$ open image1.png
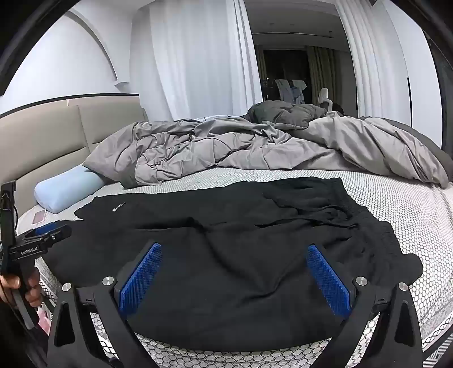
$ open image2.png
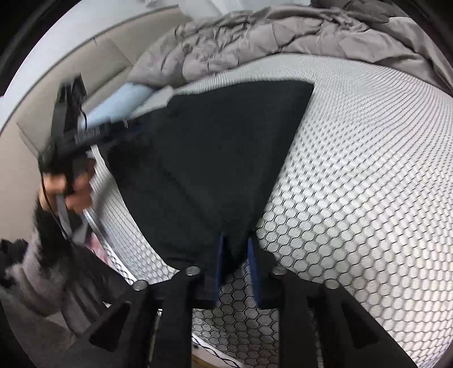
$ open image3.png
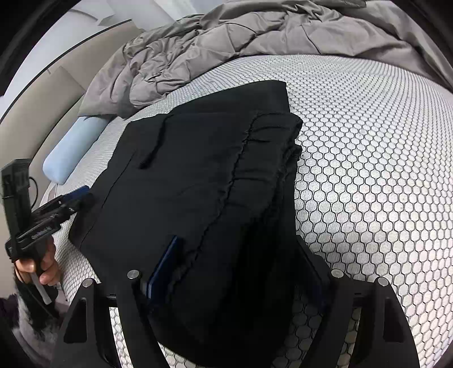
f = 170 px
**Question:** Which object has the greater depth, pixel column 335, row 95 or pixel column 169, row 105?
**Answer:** pixel column 169, row 105

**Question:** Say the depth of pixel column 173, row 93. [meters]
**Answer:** 0.467 metres

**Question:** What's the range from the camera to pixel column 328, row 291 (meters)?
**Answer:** 0.063 metres

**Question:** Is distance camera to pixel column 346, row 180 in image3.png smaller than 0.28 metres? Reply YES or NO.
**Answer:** YES

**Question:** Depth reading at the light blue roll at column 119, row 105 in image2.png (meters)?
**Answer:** 0.695 metres

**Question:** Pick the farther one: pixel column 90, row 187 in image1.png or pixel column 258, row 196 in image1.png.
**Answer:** pixel column 90, row 187 in image1.png

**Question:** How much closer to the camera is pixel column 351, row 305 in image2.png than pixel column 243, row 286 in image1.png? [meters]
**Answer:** 0.137 metres

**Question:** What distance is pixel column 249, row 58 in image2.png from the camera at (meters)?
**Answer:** 0.508 metres

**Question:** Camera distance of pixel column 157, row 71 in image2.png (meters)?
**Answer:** 0.671 metres

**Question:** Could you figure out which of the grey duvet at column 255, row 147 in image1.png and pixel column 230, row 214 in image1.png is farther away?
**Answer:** the grey duvet at column 255, row 147 in image1.png

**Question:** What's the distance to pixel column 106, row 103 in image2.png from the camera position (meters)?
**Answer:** 0.714 metres

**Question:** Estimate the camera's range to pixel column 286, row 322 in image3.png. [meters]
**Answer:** 0.093 metres

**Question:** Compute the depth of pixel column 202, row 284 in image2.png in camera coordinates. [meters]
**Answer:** 0.077 metres

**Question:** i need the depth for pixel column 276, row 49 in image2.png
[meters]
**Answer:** 0.457 metres

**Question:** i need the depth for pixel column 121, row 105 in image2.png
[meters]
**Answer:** 0.696 metres

